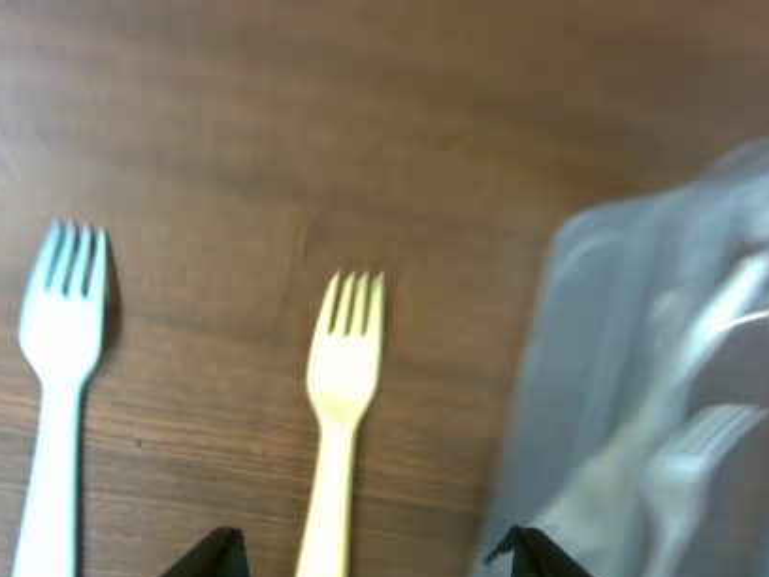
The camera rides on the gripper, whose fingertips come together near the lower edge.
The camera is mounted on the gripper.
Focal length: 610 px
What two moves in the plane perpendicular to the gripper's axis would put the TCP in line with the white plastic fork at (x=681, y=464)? 0.129m to the right; 0.092m down
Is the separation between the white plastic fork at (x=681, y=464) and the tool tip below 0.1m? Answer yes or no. no
